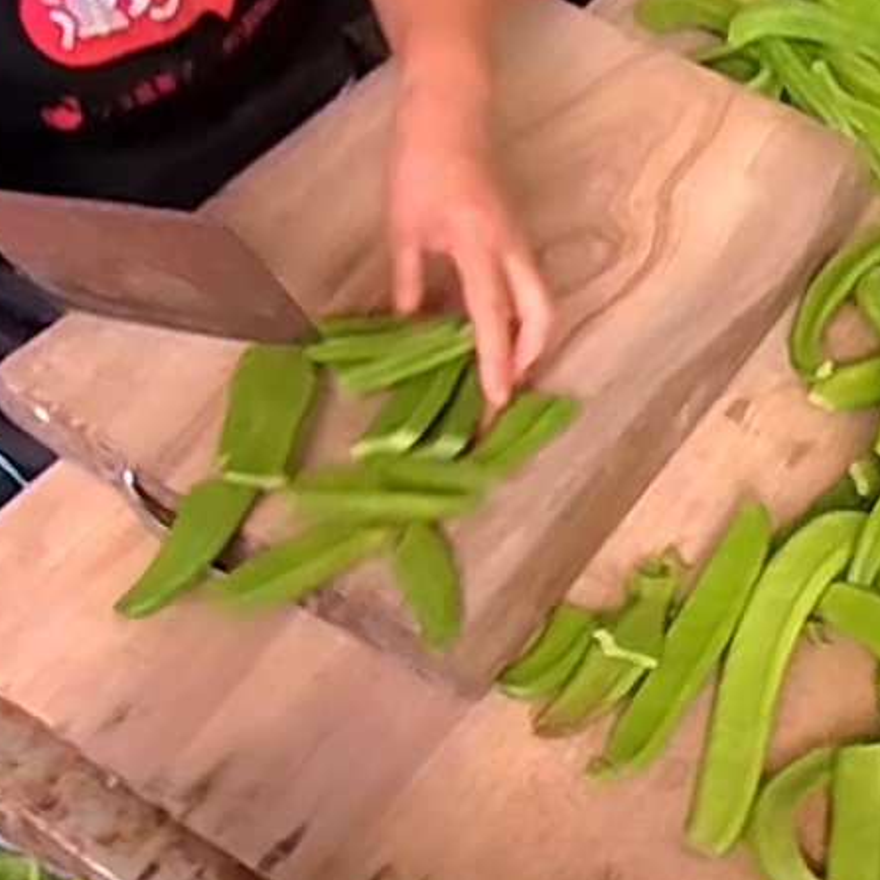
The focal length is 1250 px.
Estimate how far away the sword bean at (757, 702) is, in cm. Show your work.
Opposite edges: (829, 511), (697, 851)
Real span ≈ 17.9 cm
Span in pixels = √((829 − 697)² + (851 − 511)²) = 365 px
Depth = focal length × real span ÷ span in pixels = 1250 × 17.9 ÷ 365 = 61.3 cm
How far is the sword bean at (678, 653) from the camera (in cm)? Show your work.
Opposite edges: (765, 509), (615, 773)
Real span ≈ 15.1 cm
Span in pixels = √((765 − 615)² + (773 − 509)²) = 304 px
Depth = focal length × real span ÷ span in pixels = 1250 × 15.1 ÷ 304 = 62.1 cm
